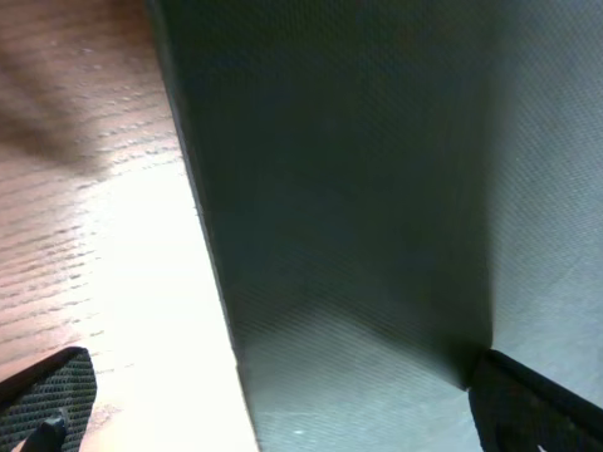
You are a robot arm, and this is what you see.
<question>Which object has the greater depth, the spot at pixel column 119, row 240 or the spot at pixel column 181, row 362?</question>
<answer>The spot at pixel column 181, row 362</answer>
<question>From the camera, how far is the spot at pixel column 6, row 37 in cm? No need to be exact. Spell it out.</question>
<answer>Eleven centimetres</answer>
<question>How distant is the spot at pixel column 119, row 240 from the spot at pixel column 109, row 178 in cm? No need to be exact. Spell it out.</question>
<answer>Two centimetres</answer>
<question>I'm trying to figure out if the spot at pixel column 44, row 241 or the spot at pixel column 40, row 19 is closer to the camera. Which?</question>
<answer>The spot at pixel column 40, row 19</answer>
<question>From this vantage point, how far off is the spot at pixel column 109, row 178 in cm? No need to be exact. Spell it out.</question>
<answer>Thirteen centimetres</answer>
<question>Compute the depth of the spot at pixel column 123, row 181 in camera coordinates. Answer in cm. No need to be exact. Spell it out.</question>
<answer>Thirteen centimetres</answer>
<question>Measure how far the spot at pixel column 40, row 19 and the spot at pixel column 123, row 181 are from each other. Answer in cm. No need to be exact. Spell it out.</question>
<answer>Five centimetres</answer>
